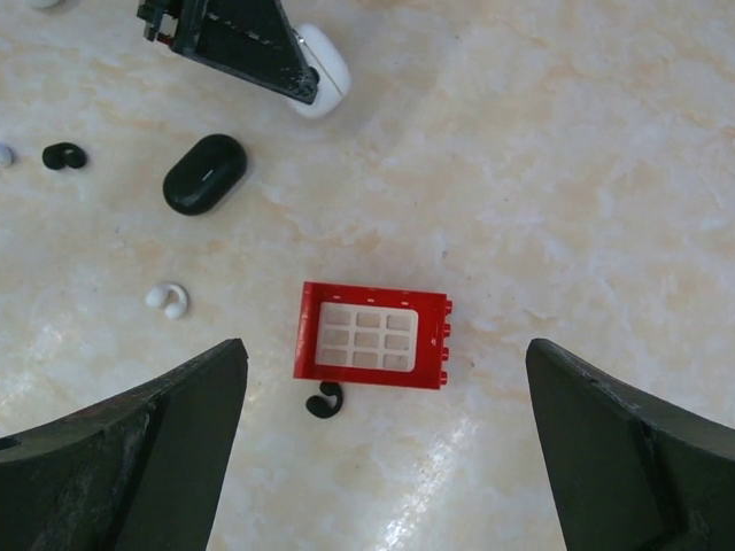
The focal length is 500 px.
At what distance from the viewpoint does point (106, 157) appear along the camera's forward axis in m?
0.385

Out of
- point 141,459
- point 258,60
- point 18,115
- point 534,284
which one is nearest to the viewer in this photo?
point 141,459

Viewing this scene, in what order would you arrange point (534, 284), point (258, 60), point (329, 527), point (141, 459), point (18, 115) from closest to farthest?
point (141, 459)
point (258, 60)
point (329, 527)
point (534, 284)
point (18, 115)

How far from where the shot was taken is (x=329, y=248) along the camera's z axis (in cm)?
37.2

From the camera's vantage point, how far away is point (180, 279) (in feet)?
1.211

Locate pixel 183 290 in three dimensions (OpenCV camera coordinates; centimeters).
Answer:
(-13.2, 1.1, 36.5)

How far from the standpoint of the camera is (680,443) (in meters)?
0.070

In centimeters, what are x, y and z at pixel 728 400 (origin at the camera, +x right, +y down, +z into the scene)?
(27.1, 9.4, 35.1)

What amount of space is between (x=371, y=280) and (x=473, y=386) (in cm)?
10.7

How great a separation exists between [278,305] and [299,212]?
71 millimetres

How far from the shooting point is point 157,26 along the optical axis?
0.252 metres

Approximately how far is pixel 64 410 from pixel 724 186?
524 mm

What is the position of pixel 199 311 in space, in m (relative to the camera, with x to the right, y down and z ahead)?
(-0.121, 0.026, 0.365)

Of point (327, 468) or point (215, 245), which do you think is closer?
point (327, 468)

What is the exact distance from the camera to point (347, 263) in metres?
0.370

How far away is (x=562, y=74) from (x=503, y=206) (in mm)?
125

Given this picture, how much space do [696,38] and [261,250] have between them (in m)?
0.402

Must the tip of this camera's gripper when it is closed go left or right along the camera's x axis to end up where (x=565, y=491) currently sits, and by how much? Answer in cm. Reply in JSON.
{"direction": "right", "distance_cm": 4.0}

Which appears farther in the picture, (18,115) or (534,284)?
(18,115)

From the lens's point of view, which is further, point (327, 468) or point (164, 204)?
point (164, 204)

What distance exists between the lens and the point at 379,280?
0.368m

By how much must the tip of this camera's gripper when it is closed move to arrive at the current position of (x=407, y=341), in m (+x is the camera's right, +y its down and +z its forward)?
(0.023, 0.026, 0.209)

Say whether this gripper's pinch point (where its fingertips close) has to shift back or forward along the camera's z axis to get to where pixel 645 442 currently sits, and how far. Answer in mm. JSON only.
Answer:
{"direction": "back", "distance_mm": 72}

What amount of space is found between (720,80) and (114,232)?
0.499m

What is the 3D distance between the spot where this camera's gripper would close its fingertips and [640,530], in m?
0.083

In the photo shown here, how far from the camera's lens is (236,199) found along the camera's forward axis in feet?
1.243

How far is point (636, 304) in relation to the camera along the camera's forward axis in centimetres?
36.4
